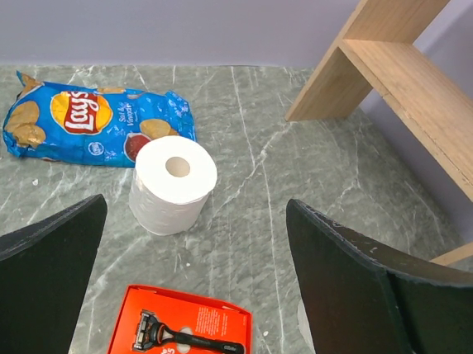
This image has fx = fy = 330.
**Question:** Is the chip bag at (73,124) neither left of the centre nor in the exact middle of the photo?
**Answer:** no

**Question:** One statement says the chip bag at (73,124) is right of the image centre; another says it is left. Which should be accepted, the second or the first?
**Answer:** the second

